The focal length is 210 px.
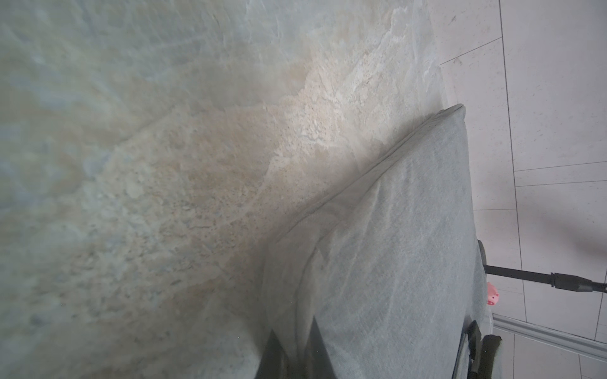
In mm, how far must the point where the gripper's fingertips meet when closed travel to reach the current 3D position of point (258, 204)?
51

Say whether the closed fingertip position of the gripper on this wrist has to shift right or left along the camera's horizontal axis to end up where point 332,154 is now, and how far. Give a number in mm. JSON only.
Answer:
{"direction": "right", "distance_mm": 25}

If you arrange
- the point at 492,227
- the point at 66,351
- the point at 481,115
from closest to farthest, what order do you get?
the point at 66,351
the point at 481,115
the point at 492,227

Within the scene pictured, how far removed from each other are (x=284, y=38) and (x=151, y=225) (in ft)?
0.375

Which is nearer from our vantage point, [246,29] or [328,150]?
[246,29]

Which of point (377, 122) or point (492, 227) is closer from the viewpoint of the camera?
point (377, 122)

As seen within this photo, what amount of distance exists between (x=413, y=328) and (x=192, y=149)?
190mm

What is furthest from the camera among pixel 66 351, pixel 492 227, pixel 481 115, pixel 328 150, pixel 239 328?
pixel 492 227

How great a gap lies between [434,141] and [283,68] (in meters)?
0.173

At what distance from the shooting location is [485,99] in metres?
0.356

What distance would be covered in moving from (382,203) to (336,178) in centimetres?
3.4

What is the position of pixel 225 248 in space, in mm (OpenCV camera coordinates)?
(-32, 22, 95)

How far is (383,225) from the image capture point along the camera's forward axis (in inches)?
5.53

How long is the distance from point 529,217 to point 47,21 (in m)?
0.682

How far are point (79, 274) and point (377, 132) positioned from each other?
0.666ft

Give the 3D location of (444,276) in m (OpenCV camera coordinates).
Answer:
(0.153, 0.078, 0.218)

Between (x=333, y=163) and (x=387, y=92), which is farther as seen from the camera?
(x=387, y=92)

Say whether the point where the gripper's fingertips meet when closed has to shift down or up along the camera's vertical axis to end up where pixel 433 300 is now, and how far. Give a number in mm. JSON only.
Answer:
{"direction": "down", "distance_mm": 40}

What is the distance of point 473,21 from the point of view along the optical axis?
0.307m

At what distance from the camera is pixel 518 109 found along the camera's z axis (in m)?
0.344

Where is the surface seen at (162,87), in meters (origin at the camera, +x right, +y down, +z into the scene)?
(-0.052, -0.039, 0.081)

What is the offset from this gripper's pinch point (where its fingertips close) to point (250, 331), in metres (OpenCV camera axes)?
(-0.022, 0.011, 0.007)

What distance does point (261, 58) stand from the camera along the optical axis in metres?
0.111

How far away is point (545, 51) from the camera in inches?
11.51

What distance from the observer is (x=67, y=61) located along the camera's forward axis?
0.065 m

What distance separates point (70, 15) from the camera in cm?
6.6

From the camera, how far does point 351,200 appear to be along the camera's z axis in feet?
0.424
